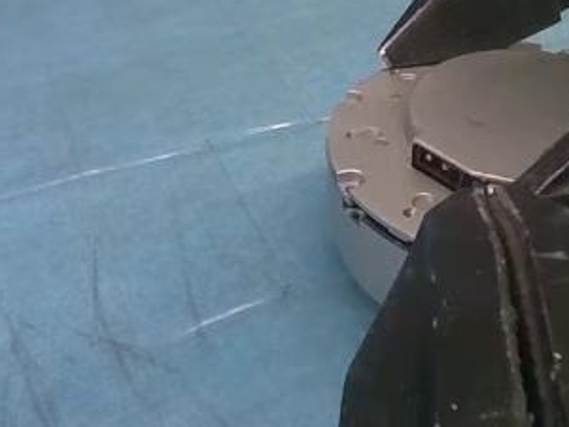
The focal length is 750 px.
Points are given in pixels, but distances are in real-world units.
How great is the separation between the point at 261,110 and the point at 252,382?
10.9 centimetres

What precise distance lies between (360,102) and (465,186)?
4.2 cm

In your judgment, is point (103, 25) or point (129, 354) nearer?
point (129, 354)

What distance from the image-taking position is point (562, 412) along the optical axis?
6.0cm

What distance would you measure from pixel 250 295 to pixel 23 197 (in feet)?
0.263

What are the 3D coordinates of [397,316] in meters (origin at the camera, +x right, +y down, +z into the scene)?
(0.011, 0.010, 0.074)

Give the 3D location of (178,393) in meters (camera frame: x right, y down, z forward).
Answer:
(-0.022, 0.040, 0.174)

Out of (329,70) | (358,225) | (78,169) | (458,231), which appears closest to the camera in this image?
(458,231)

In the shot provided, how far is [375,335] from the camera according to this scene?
7.4 cm

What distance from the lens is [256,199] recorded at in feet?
0.723

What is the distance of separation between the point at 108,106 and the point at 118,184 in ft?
0.143

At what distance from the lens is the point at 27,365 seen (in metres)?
0.184

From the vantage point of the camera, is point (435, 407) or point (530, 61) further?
point (530, 61)

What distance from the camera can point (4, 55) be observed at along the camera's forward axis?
0.294 m

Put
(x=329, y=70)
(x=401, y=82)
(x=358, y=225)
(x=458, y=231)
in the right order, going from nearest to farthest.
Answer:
(x=458, y=231) < (x=358, y=225) < (x=401, y=82) < (x=329, y=70)

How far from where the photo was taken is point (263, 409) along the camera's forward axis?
168 mm

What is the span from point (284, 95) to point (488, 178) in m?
0.124

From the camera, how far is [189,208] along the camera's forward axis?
0.721 ft

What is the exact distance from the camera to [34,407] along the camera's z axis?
0.175m

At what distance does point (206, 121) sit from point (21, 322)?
0.089 metres

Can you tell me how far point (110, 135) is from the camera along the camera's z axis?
0.250 m

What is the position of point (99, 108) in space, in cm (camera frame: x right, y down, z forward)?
(-6.2, -3.6, 26.2)
